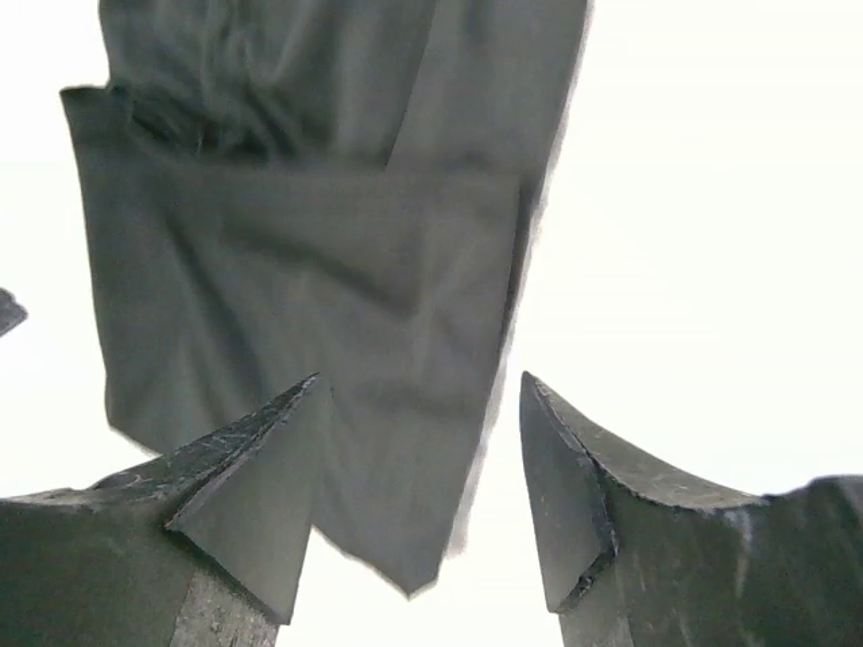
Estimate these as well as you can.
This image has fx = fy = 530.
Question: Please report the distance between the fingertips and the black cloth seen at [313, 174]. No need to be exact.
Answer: 5 inches

